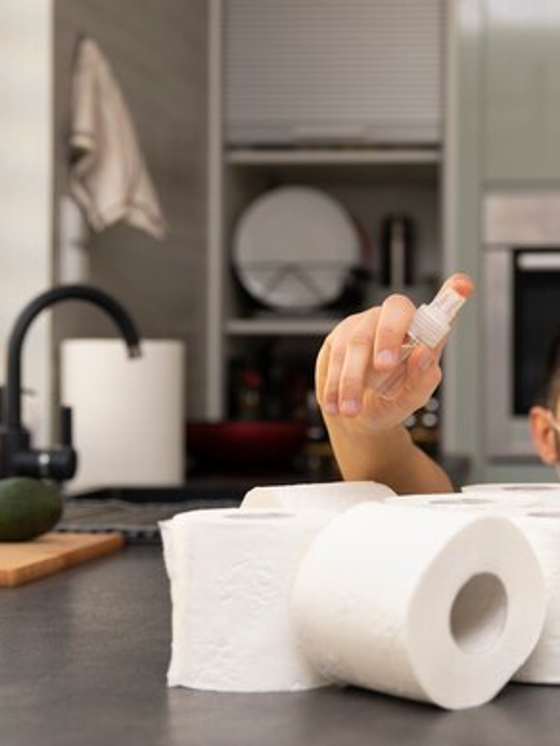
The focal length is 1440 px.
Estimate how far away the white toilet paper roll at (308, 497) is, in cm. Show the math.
Endpoints: (241, 501), (395, 495)
Real size ≈ 9.9 cm
Size in pixels = √((395 - 241)² + (501 - 495)²) = 154 px
Depth = focal length · real size / size in pixels = 1440 · 9.9 / 154 = 92.6 cm
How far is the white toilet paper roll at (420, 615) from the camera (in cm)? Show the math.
Endpoints: (291, 605), (546, 605)
Real size ≈ 13.0 cm
Size in pixels = 546 - 291 = 255 px
Depth = focal length · real size / size in pixels = 1440 · 13.0 / 255 = 73.4 cm
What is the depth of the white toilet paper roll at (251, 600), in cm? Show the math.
Endpoints: (242, 509), (242, 692)
Real size ≈ 10.0 cm
Size in pixels = 692 - 509 = 183 px
Depth = focal length · real size / size in pixels = 1440 · 10.0 / 183 = 78.7 cm
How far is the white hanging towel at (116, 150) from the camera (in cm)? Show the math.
Endpoints: (84, 36), (150, 236)
Real size ≈ 38.9 cm
Size in pixels = √((150 - 84)² + (236 - 36)²) = 211 px
Depth = focal length · real size / size in pixels = 1440 · 38.9 / 211 = 265.5 cm
